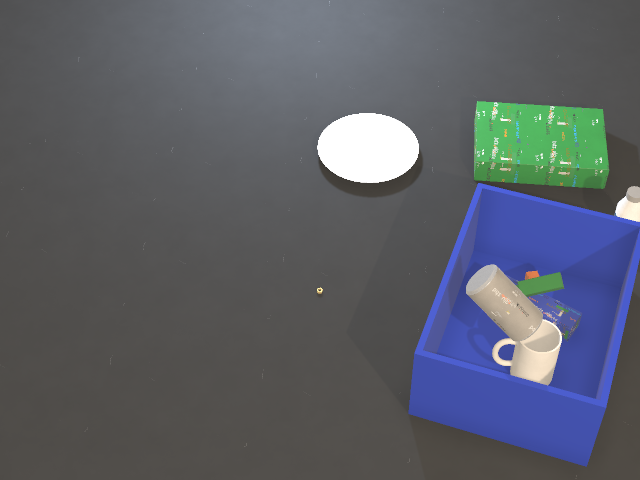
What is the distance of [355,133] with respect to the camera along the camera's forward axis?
7.680 ft

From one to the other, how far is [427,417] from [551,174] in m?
0.62

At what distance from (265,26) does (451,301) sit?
0.93m

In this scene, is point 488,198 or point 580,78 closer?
point 488,198

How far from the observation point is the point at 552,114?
2305mm

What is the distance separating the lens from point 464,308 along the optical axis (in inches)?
79.94

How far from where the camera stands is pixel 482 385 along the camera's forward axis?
175.6cm

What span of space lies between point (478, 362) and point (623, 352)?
0.26 m

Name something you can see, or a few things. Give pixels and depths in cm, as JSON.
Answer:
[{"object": "can", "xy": [504, 303], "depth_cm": 179.4}, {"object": "plate", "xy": [368, 148], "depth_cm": 231.1}]

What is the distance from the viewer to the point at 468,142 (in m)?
2.33

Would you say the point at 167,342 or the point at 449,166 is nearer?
the point at 167,342

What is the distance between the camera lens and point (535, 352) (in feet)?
6.02

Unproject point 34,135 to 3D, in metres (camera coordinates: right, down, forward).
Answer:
(-0.596, -0.218, 2.347)

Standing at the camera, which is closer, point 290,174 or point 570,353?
point 570,353

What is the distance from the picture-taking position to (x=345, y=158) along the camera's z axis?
2.29 m

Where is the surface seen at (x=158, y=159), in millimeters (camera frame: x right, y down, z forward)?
(-330, -164, 2297)

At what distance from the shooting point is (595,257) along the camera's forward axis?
2.03m

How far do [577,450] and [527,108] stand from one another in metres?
0.80
